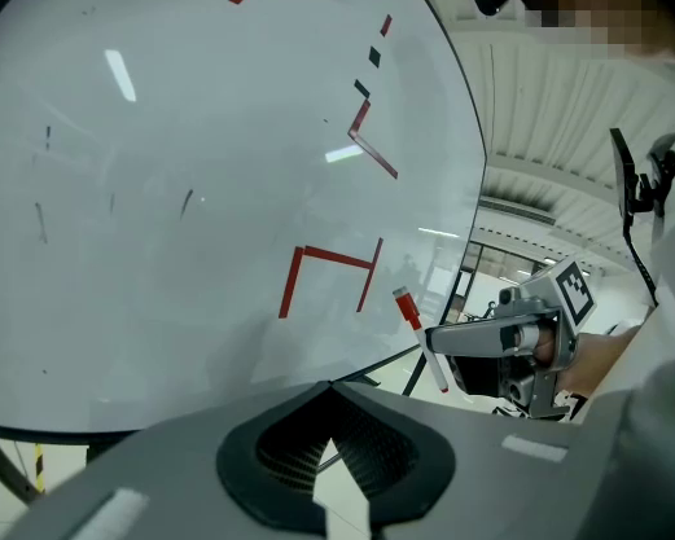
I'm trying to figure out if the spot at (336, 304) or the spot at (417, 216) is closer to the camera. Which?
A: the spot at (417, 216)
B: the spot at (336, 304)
B
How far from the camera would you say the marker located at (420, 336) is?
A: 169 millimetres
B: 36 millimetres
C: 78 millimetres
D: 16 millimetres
A
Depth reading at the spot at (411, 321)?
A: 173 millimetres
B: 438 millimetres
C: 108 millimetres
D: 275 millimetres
A
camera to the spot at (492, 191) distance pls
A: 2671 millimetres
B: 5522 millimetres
A
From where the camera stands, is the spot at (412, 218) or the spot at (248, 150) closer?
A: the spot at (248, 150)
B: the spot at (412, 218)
A
